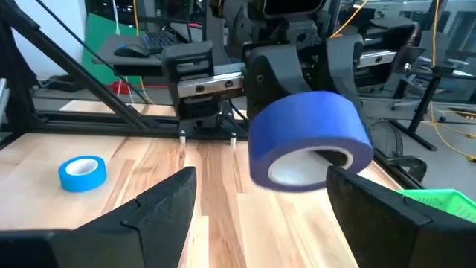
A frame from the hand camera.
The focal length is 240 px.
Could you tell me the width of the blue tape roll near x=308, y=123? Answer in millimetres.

56 millimetres

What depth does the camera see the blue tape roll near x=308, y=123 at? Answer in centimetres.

10.1 centimetres

